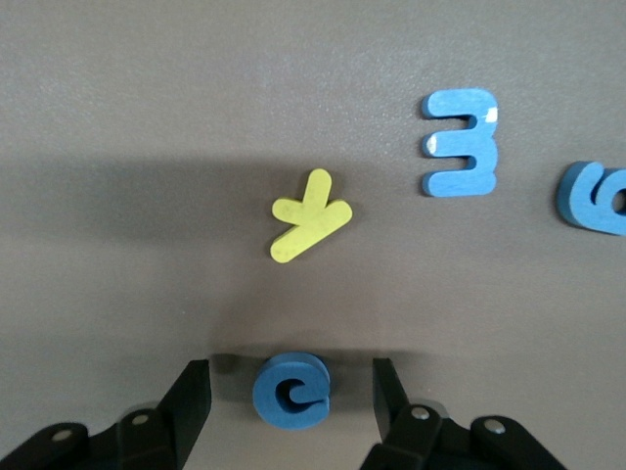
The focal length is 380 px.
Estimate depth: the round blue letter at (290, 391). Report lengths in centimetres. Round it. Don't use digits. fifteen centimetres
